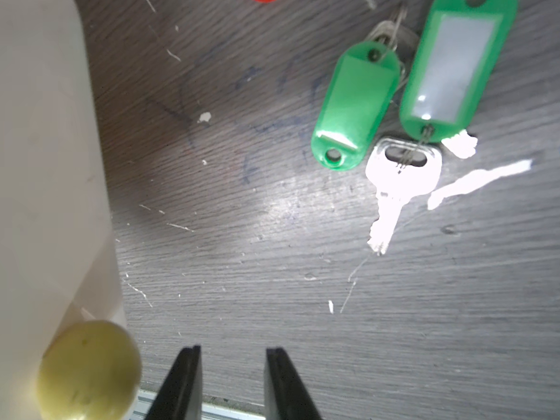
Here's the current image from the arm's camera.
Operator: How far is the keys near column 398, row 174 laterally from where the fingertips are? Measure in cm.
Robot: right: 6.2 cm
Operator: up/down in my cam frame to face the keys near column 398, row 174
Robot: up
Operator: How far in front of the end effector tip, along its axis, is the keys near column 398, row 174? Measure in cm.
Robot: around 5.2 cm
